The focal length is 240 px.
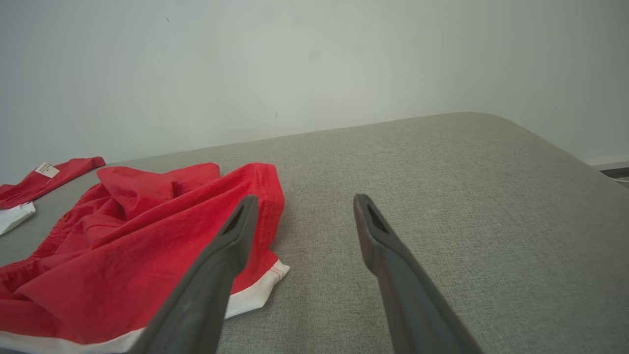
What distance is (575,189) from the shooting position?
246 mm

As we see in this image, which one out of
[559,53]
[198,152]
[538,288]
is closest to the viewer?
[538,288]

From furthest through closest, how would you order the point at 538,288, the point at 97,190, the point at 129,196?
the point at 97,190
the point at 129,196
the point at 538,288

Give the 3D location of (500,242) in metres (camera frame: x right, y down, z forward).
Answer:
(0.160, 0.060, 0.203)

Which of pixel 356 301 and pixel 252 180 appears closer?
pixel 356 301

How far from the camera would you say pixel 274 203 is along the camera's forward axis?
0.20m

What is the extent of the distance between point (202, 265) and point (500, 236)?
0.24m

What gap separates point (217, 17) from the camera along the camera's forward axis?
0.51 metres

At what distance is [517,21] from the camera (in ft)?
1.65

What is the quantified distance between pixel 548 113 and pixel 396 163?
0.59 metres

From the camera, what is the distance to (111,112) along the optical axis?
61.8 cm

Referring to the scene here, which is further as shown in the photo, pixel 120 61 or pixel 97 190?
pixel 120 61

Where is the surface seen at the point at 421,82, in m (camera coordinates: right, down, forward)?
(0.254, -0.217, 0.573)

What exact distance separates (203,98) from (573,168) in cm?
69.3

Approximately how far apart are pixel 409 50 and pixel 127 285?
621 mm

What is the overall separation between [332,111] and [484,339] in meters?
0.54

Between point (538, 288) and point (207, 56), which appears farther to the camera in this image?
point (207, 56)

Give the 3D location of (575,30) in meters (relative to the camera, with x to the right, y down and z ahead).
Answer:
(0.585, -0.321, 0.504)

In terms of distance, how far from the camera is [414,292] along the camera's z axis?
65 millimetres

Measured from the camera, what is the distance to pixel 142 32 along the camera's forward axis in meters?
0.52

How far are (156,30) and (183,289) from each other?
65.8 cm

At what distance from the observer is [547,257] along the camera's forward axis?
0.19 meters

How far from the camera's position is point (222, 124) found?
0.63 m
